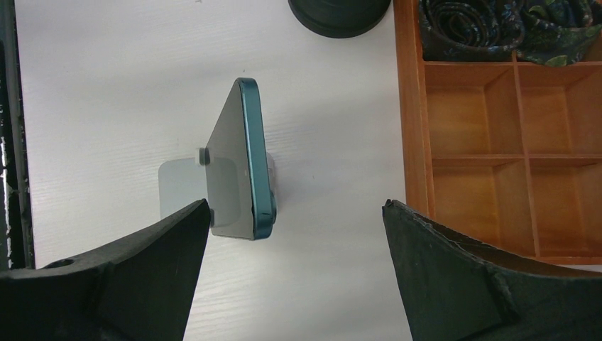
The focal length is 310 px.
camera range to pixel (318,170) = 30.2 cm
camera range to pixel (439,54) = 26.2 cm
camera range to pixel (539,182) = 29.8 cm
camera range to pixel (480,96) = 31.1 cm
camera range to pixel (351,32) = 31.5 cm
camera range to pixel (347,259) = 28.9 cm
